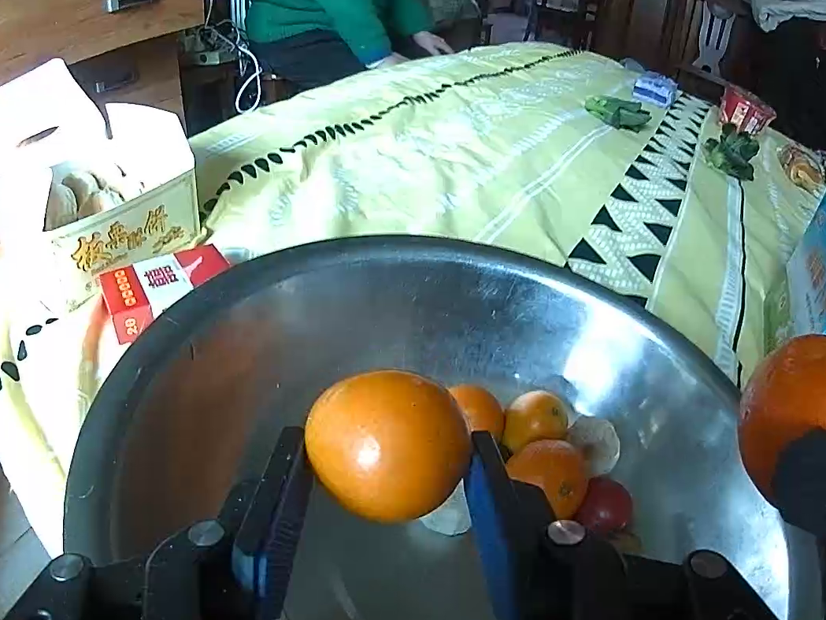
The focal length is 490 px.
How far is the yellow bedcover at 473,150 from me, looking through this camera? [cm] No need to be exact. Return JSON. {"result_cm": 52}
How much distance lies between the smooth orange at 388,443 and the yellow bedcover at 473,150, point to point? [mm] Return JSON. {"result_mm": 492}
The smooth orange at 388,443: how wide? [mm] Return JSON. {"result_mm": 34}
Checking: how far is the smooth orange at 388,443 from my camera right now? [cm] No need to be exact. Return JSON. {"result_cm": 9}
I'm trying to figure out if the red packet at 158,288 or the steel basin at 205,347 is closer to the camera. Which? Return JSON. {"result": "steel basin"}
